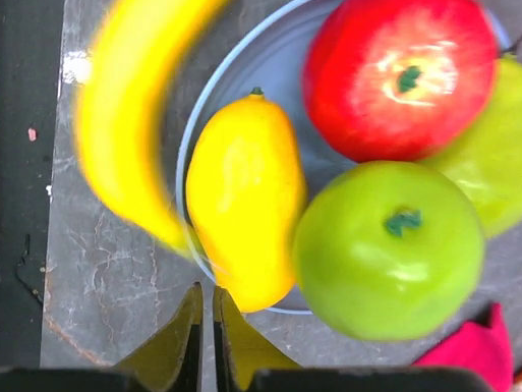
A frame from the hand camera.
1. Considering only straight-line distance, is the red apple within 10 inches of the gripper's fingertips?
yes
2. Imagine someone sliding the yellow fruit at <246, 181> over to the red apple. Right or left, in the image?
right
3. Relative to where the red apple is in the frame, is the yellow fruit at <246, 181> up or down?
down
4. Suppose the gripper extends 3.6 inches forward. Do the fingertips end up short of the point level with the yellow fruit at <246, 181>?
no
